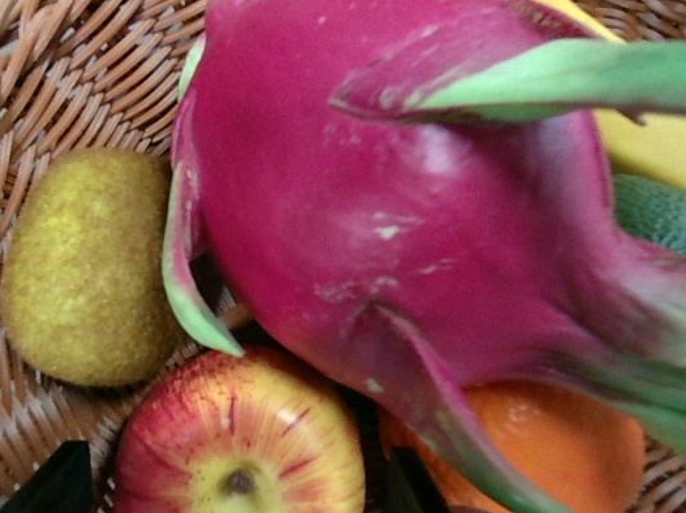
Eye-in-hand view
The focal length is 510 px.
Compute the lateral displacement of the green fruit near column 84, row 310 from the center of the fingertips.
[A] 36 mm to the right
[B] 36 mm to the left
[B] 36 mm to the left
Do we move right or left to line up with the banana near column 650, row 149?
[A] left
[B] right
[B] right
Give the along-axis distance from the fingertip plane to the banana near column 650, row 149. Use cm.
1.1 cm.
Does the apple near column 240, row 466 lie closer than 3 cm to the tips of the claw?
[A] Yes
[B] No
[B] No
